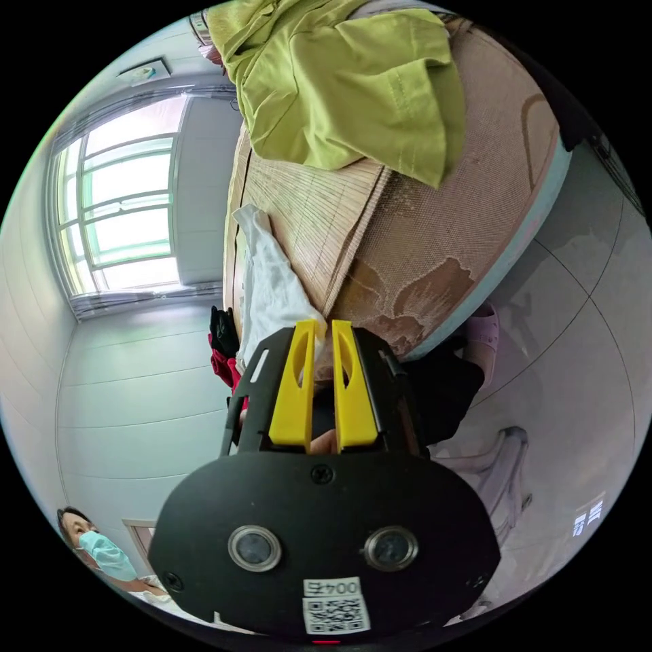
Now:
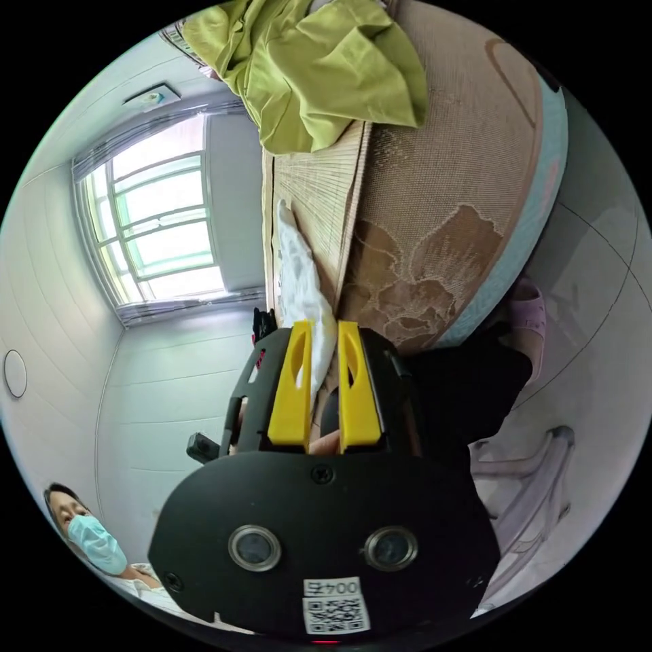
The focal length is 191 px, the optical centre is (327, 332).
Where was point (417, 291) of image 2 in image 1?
[394, 324]
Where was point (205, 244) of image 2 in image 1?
[164, 232]
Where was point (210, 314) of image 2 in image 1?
[163, 309]
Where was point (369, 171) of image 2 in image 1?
[375, 215]
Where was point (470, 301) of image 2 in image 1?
[436, 329]
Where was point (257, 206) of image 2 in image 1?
[222, 197]
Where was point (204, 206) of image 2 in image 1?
[168, 191]
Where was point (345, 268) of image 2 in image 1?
[333, 302]
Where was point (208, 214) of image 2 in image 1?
[171, 201]
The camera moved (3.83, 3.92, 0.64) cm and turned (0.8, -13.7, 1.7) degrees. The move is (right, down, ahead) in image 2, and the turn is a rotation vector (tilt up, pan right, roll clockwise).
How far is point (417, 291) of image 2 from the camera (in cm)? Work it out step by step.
In image 1: (394, 324)
Lens distortion: too large to triangulate
Depth ≈ 22.2 cm
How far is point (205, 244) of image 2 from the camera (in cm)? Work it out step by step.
In image 1: (164, 232)
Lens distortion: too large to triangulate
Depth ≈ 248.9 cm
